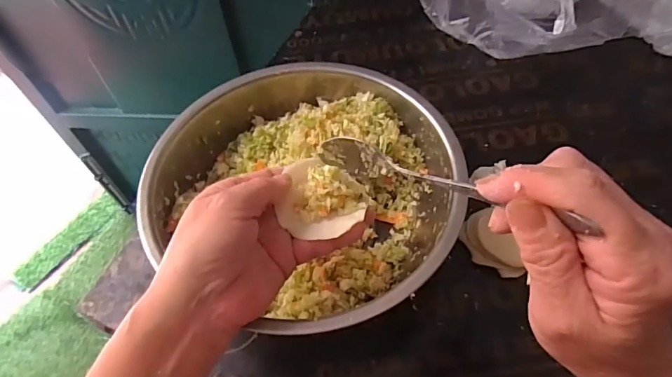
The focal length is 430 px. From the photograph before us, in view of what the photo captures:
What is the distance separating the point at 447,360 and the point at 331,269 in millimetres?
115

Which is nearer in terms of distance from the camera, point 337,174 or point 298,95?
point 337,174

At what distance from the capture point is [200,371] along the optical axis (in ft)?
0.835

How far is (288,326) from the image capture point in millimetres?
273

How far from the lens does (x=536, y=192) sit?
179 millimetres

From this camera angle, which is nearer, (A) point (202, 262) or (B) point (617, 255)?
(B) point (617, 255)

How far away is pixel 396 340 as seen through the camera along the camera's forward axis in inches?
13.67

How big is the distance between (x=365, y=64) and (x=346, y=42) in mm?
49

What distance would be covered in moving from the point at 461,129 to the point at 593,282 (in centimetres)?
30.8

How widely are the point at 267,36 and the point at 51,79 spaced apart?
21.43 inches

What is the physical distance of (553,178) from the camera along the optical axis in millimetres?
177

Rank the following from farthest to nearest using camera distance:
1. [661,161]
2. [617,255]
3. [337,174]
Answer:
[661,161]
[337,174]
[617,255]

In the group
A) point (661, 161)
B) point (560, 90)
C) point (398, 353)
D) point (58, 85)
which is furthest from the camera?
point (58, 85)

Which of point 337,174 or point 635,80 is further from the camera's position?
point 635,80

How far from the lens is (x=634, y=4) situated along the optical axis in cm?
50.3

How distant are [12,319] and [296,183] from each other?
124.4 cm

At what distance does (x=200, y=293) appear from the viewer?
240mm

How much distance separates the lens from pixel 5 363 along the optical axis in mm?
1146

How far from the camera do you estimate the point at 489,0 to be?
0.488m

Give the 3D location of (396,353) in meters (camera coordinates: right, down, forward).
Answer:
(0.048, 0.130, 0.342)

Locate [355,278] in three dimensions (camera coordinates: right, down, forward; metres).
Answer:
(0.015, 0.072, 0.348)

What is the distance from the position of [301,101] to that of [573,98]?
30.4 centimetres

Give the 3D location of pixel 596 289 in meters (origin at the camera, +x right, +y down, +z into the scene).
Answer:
(0.109, 0.042, 0.181)
